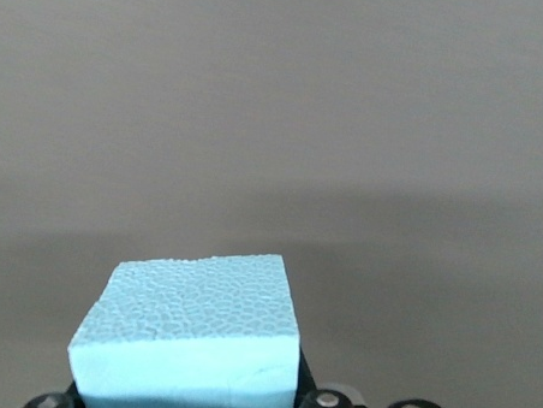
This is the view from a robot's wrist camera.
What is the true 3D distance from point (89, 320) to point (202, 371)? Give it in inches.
1.4
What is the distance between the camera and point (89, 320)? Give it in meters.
0.125
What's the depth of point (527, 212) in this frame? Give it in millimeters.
323
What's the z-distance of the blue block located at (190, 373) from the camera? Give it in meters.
0.116
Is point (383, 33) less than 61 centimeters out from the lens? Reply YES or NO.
YES
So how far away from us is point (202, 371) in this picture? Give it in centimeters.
11.6
